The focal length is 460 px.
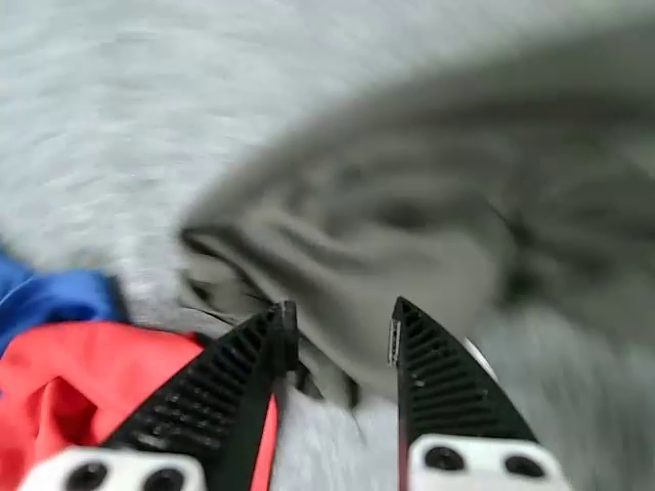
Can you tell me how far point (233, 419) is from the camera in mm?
86

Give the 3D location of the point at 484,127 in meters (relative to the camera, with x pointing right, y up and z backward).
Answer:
(0.083, 0.055, -0.228)

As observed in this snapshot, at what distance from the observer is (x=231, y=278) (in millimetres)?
254

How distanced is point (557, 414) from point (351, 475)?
0.108 meters

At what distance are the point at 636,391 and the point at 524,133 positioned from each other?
0.135 meters

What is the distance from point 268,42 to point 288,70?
0.059 feet

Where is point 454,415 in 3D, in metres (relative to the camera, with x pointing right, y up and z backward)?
(0.025, -0.032, -0.085)

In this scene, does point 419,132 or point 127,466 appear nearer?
point 127,466

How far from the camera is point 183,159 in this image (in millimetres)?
256

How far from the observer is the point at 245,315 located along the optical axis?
255 mm

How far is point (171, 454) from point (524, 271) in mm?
199

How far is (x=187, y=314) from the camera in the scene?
10.26 inches

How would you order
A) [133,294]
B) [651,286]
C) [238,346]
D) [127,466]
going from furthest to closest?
[133,294] → [651,286] → [238,346] → [127,466]

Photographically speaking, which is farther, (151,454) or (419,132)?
(419,132)

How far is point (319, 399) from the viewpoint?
24.9 cm

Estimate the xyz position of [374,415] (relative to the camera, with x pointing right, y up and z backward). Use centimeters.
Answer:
(3.1, -9.2, -24.5)

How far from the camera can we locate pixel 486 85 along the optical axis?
8.88 inches

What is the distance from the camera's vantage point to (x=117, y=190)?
0.862ft

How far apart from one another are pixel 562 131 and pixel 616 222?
50 mm

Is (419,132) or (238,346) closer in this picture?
(238,346)

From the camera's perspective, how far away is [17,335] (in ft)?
0.861

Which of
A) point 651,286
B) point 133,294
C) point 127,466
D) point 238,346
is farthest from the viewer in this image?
point 133,294

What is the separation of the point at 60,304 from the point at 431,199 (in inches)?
8.35
